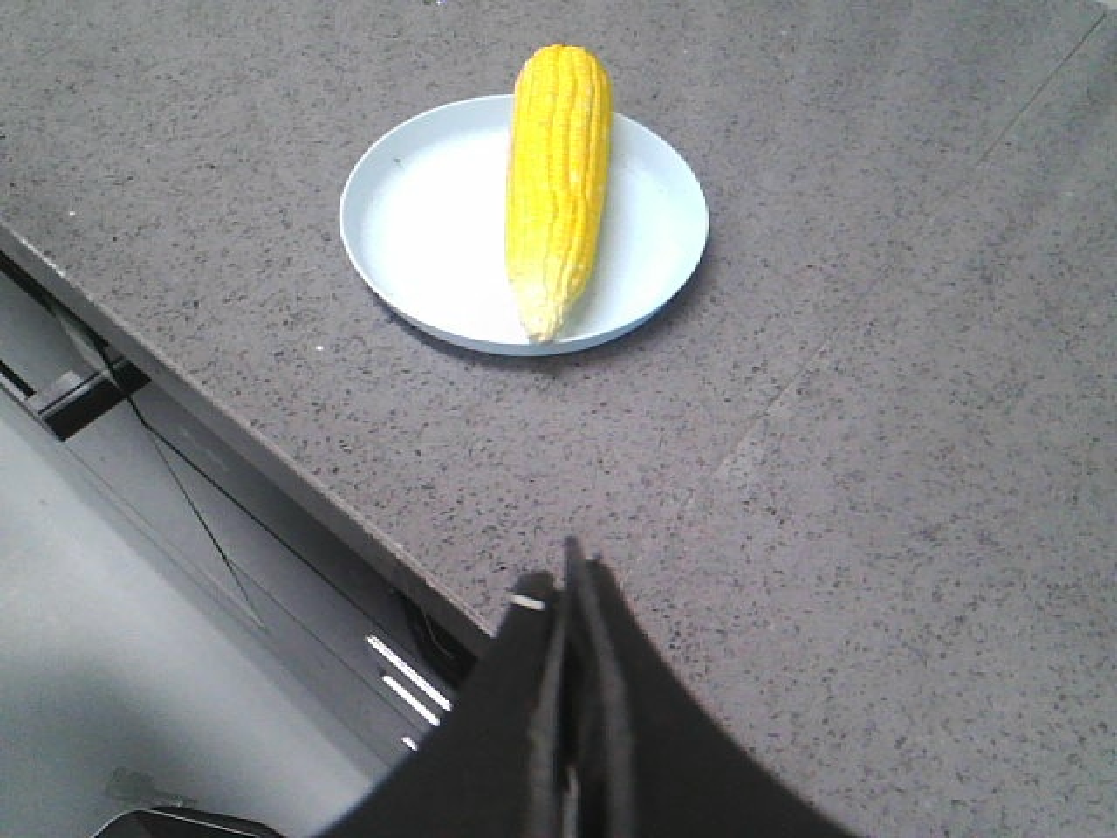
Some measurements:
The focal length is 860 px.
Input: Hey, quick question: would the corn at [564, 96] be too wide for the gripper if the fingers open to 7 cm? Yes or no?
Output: no
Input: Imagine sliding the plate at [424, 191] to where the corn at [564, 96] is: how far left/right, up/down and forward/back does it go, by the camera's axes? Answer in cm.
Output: right: 7.3 cm; up: 3.8 cm; back: 3.2 cm
